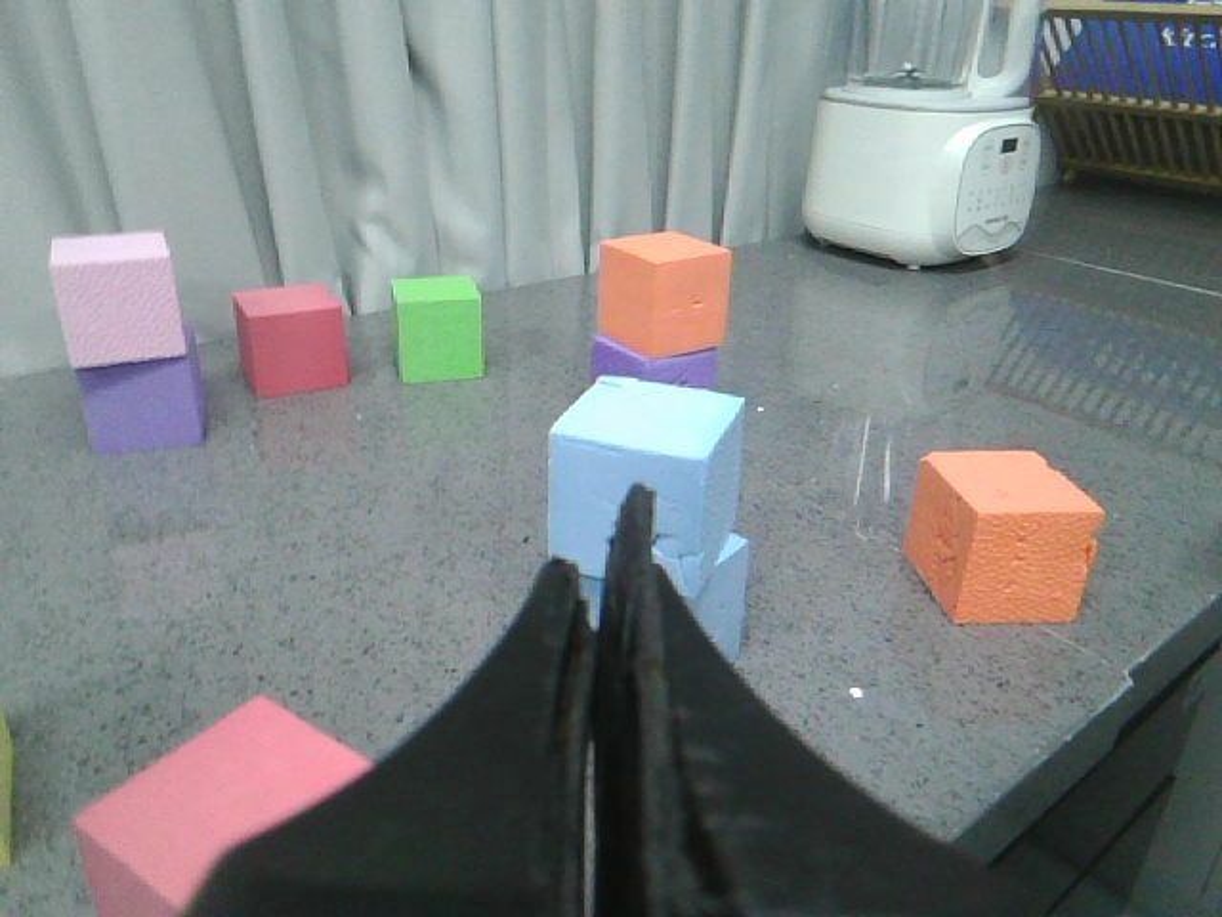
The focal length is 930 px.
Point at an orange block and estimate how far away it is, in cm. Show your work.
Pixel: (663, 281)
Endpoints: (601, 292), (729, 295)
Size in pixels = sqrt((729 - 601)**2 + (295 - 292)**2) = 128 px
Real size ~ 8.1 cm
Depth = focal length * real size / size in pixels = 930 * 8.1 / 128 = 58.9 cm
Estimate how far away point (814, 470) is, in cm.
57.5
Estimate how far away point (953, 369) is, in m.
0.742
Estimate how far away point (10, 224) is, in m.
0.640
